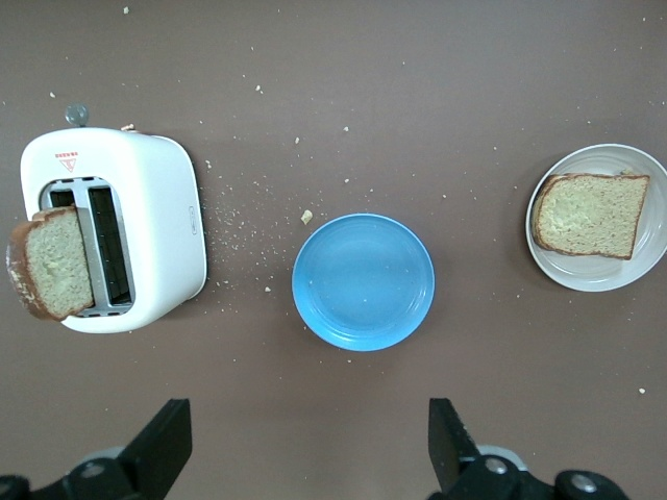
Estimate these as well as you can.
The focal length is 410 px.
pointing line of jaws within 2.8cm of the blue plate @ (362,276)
No.
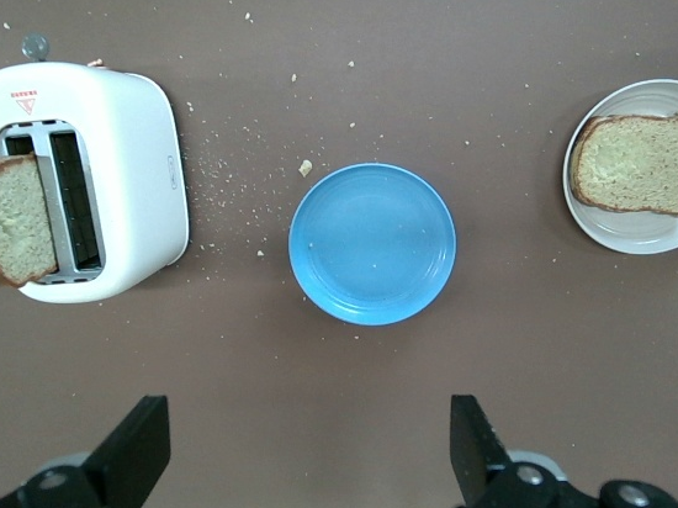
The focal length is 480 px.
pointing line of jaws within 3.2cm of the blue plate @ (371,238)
No.
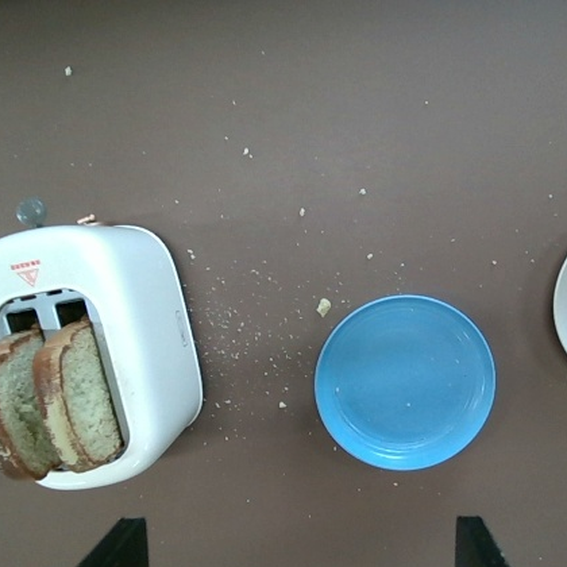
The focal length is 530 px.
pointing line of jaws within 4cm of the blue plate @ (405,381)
No.
